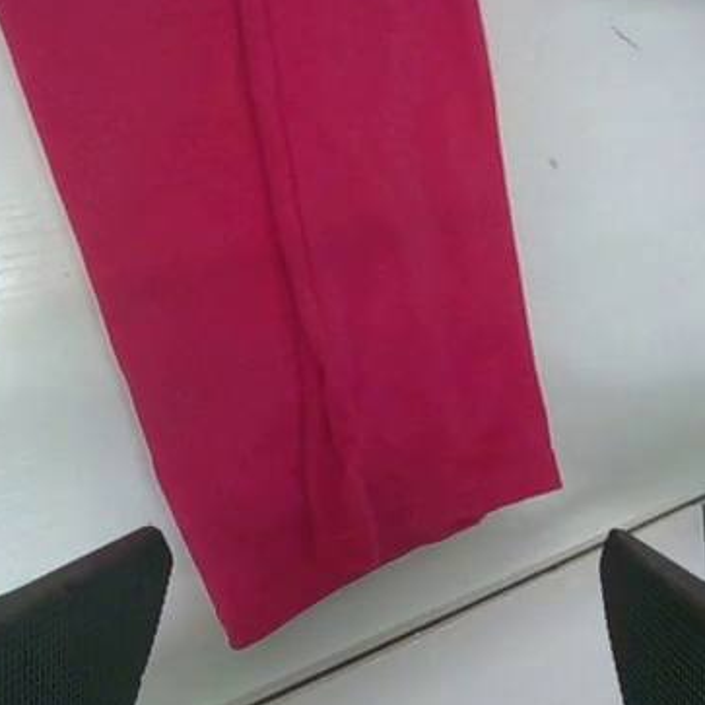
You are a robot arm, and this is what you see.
Input: How far does the arm still need to advance before the fingertips are even with the red cloth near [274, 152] in inches? No need to be exact.
Output: Approx. 8 inches.
Input: For the next grasp on the red cloth, shift left or shift right?
Output: Left.
